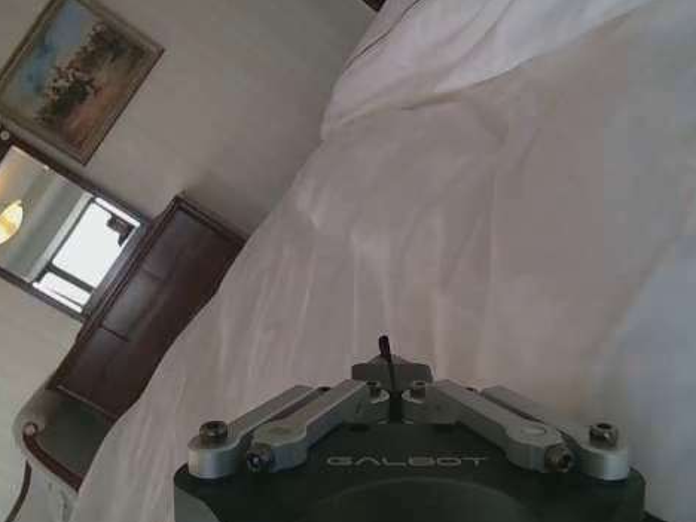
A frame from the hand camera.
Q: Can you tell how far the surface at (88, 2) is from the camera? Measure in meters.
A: 3.13m
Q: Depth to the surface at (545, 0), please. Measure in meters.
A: 0.50m
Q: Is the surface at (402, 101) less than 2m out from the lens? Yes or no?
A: Yes
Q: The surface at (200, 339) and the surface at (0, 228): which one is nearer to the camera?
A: The surface at (200, 339)
